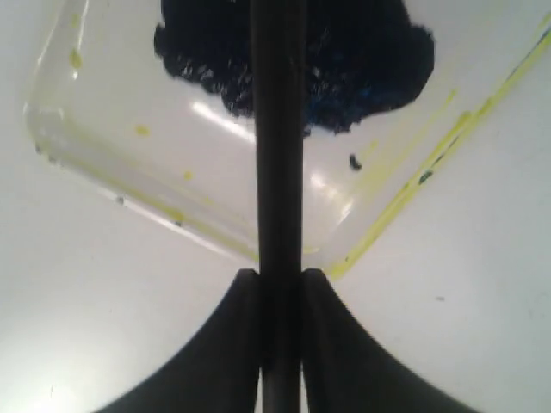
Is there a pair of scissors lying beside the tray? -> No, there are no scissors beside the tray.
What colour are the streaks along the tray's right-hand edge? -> Yellow
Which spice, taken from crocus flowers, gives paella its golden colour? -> Saffron
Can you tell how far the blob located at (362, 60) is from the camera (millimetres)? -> about 202 millimeters
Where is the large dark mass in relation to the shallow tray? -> The large dark mass is in the tray.
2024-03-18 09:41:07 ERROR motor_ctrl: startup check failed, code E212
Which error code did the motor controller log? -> The motor controller logged error code E212.
